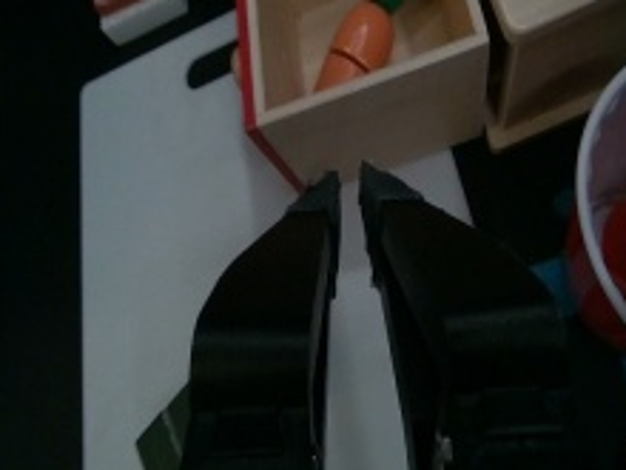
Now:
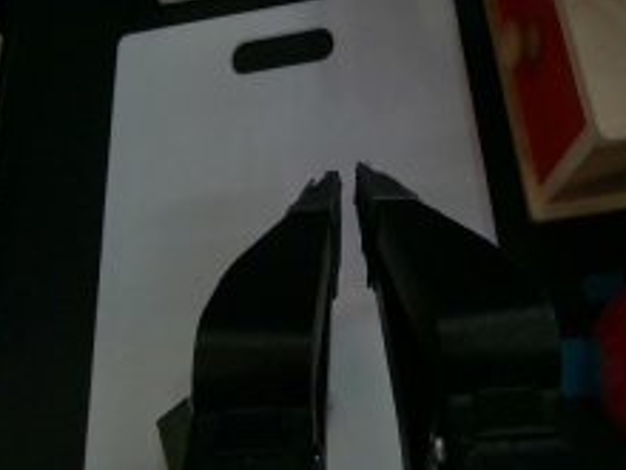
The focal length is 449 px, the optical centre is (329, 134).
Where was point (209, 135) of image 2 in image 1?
[171, 156]
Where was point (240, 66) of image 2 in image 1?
[195, 81]
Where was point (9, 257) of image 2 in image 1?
[0, 323]
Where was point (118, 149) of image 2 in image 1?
[89, 193]
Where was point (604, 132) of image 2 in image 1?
[514, 26]
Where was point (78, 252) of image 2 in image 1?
[61, 300]
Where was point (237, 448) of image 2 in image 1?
on the gripper
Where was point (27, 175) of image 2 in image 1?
[9, 241]
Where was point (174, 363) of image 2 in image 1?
[159, 383]
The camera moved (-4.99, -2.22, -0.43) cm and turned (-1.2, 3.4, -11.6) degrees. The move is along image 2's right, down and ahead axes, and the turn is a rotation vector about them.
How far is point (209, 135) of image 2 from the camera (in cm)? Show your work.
Same point in image 1: (171, 156)
Lens distortion: small
With the camera's turn undone = (171, 156) rotated by (1.2, -3.4, 11.6) degrees = (140, 111)
Disparity in x = 140 - 209 = -69 px
Pixels from centre = 140 - 329 = -189 px
Depth = (focal length × move right - pixels from centre × move ahead) / disparity = (449 × (-4.99) - (-189) × (-0.43)) / (-69) = (-2240.51 - 81.27) / (-69) = -2321.78 / (-69) = 33.6 cm
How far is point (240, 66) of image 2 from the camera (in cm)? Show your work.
Same point in image 1: (195, 81)
Lens distortion: small, but non-square pixels can throw off triangulation
Estimated depth ≈ 36.1 cm
